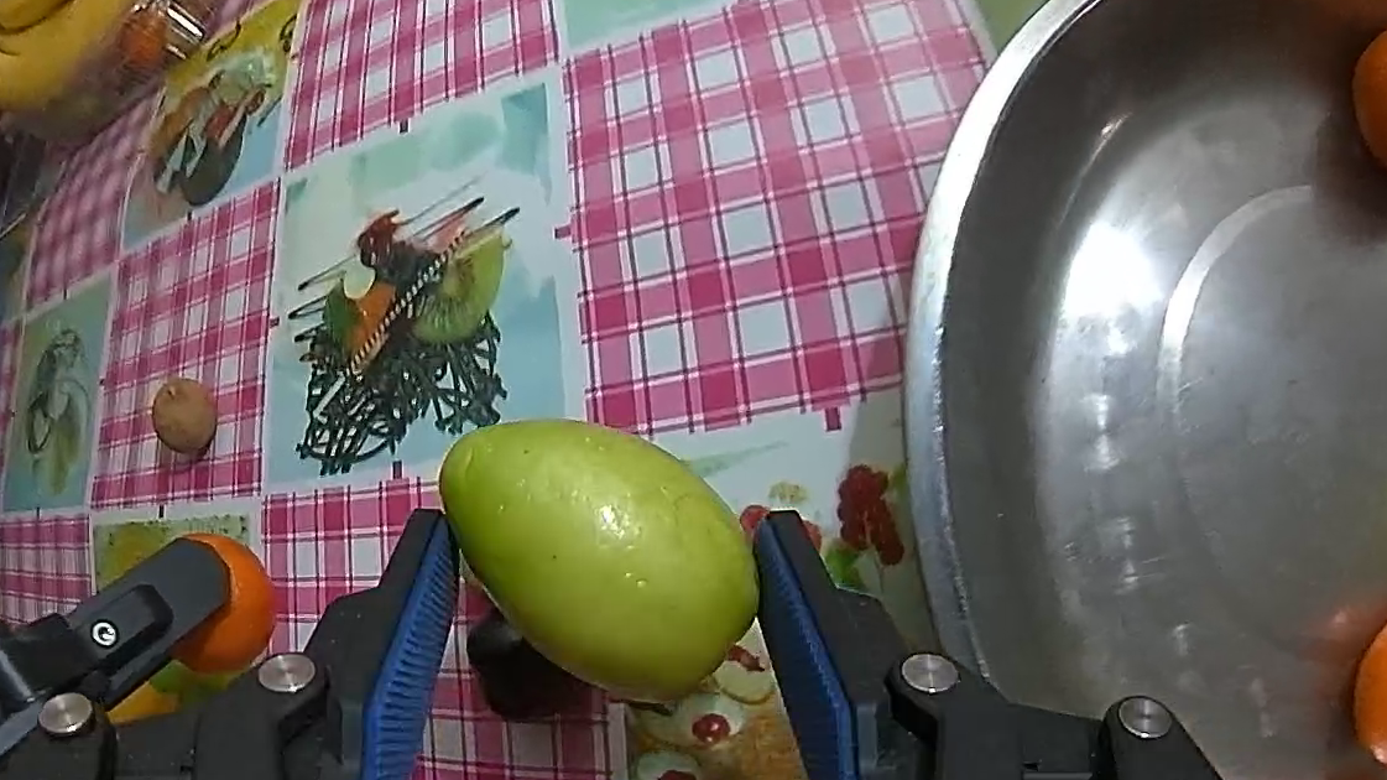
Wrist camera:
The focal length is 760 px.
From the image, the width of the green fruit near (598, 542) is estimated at 0.035 m.
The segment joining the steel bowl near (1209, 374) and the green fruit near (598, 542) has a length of 0.142 m.
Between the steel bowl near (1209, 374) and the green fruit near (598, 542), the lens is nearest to the green fruit.
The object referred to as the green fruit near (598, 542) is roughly 0.051 m long.
